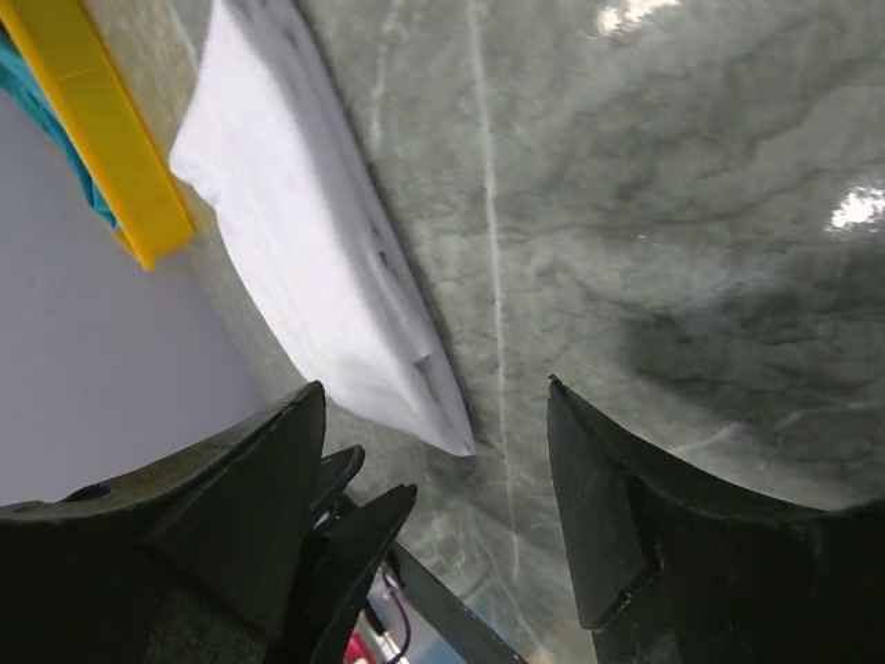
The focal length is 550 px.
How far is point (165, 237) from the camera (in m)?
0.56
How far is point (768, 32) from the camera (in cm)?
8.6
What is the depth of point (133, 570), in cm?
6.2
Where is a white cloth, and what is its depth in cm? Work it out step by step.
Location: (266, 145)
Endpoints: (209, 26), (375, 419)
Size in the image = sqrt((375 - 209)**2 + (419 - 26)**2) = 427 px
True size ~ 19.3 cm
Depth = focal length * true size / size in the image = 550 * 19.3 / 427 = 24.9 cm
